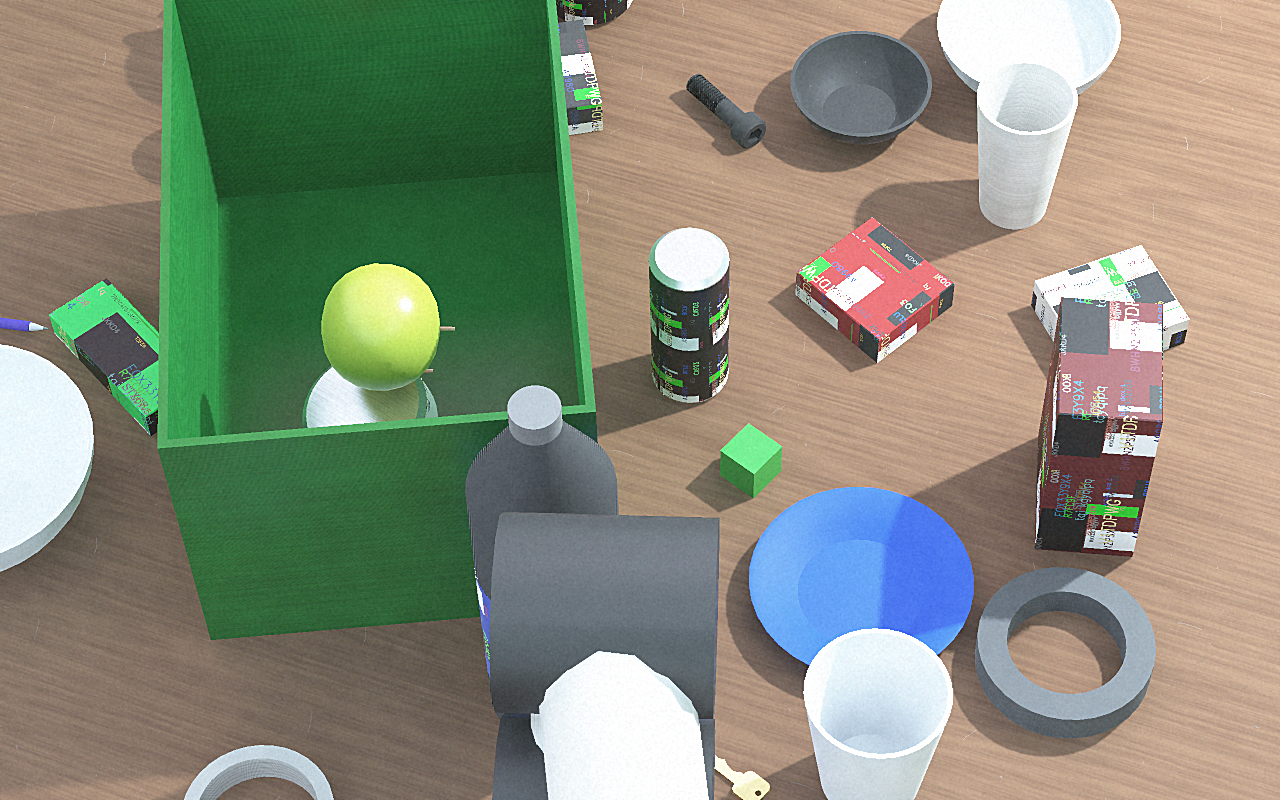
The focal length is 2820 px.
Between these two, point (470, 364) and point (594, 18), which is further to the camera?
point (594, 18)

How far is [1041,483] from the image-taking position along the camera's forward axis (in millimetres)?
1855

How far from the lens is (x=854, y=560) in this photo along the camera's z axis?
6.126 ft

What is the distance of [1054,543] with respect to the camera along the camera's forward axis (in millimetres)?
1865

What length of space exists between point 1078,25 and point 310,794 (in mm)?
830

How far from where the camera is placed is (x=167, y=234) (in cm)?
176.3

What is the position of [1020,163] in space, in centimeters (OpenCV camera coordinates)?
(26.5, -16.5, 196.4)

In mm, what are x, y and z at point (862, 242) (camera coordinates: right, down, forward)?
(157, -111, 1995)

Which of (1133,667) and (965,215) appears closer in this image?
(1133,667)

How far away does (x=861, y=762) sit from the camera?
1.676 m

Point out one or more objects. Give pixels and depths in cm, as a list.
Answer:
- bolt [728, 112]: 207.9 cm
- cube [750, 460]: 188.5 cm

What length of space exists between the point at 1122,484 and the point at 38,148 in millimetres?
846

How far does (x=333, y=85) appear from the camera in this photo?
1976 millimetres

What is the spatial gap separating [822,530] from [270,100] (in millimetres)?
495

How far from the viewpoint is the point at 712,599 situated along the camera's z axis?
145.9cm

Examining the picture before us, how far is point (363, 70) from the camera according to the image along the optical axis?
77.40 inches

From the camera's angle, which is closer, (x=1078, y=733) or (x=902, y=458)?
(x=1078, y=733)

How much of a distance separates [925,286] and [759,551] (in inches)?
9.63
